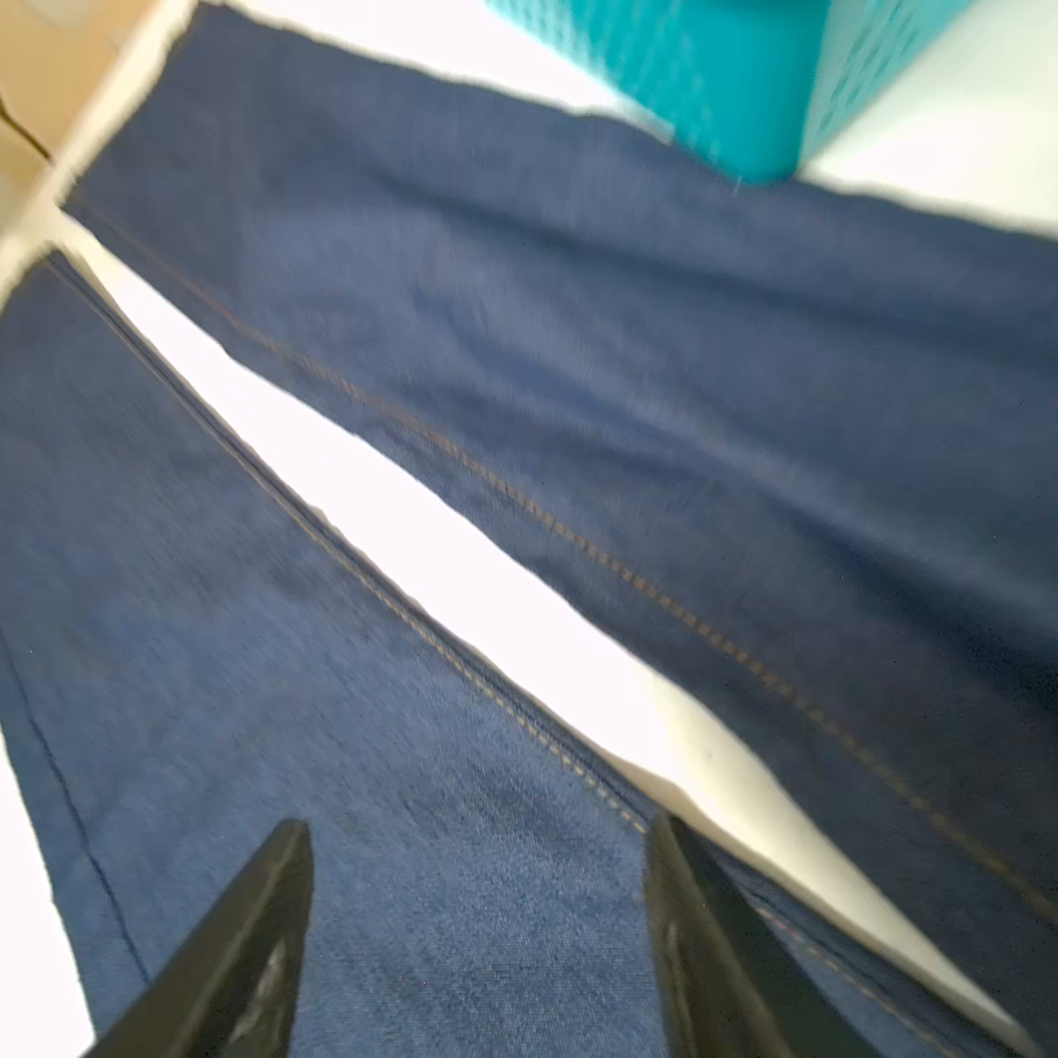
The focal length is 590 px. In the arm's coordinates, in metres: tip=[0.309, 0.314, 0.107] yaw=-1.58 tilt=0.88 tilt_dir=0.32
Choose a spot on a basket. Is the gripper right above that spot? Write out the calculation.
Basket: at (759, 75)
Spot straight below the gripper: (584, 804)
Error right in the picture ≈ 0.071 m
Error up in the picture ≈ 0.174 m
Picture right, in the arm's axes = (cos(yaw), sin(yaw)) = (cos(-1.58), sin(-1.58)) = (-0.009, -1.000)
Picture up, in the arm's axes = (-sin(yaw), cos(yaw)) = (1.000, -0.009)
Move = error right × picture right + error up × picture up = 0.071 × (-0.009, -1.000) + 0.174 × (1.000, -0.009) = (0.173, -0.073) m
New position = tip + move = (0.309, 0.314) + (0.173, -0.073) = (0.482, 0.241) m
Length of the move = √(0.173² + (-0.073)²) = 0.188 m
Lined up (within 0.02 m)? 0.188 ≥ 0.02, so no
